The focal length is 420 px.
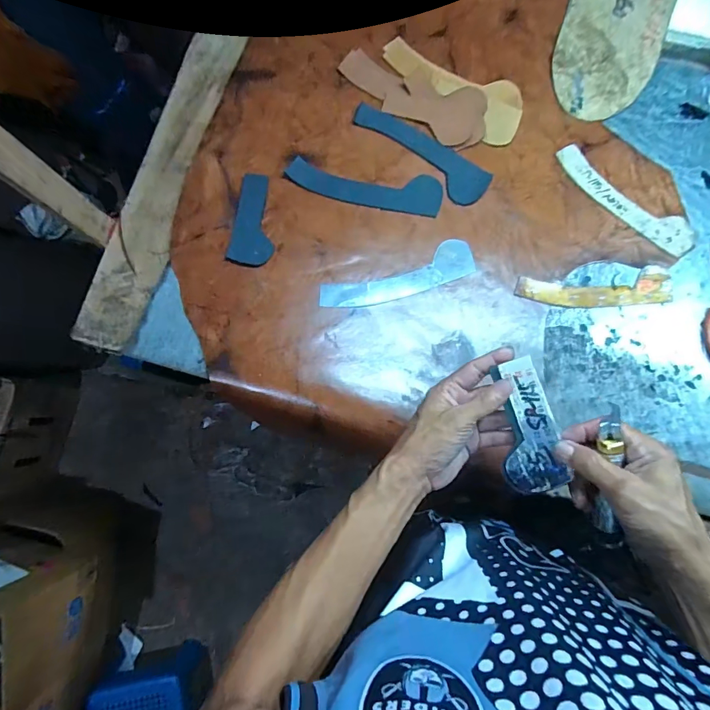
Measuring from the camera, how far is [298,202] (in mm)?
549

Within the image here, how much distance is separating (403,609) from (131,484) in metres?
1.247

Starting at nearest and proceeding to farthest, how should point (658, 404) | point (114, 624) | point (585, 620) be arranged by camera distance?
point (585, 620) → point (658, 404) → point (114, 624)

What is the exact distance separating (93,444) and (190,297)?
104.7 centimetres

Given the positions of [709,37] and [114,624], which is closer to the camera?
[709,37]

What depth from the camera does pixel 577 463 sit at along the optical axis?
1.178 feet

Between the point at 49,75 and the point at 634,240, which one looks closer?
the point at 634,240

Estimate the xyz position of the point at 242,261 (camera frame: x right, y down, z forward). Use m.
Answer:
(-0.141, -0.117, 0.528)

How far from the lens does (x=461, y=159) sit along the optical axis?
1.821ft

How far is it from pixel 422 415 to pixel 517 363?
9.8 cm

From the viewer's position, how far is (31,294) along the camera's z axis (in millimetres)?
1226

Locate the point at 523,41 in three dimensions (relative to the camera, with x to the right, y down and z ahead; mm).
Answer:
(244, -453, 606)

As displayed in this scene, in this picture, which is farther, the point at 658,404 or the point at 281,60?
the point at 281,60

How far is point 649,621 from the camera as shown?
13.90 inches

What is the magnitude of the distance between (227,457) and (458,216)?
1099mm

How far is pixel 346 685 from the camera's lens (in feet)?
0.820

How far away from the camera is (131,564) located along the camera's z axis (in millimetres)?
1293

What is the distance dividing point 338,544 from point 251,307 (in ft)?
0.974

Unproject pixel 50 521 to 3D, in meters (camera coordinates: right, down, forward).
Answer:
(-0.859, 0.471, 1.184)

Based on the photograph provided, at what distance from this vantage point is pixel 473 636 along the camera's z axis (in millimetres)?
287

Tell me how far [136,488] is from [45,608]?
17.37 inches

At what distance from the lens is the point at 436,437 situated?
14.17 inches

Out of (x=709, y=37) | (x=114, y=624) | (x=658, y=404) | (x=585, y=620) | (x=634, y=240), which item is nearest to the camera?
(x=585, y=620)
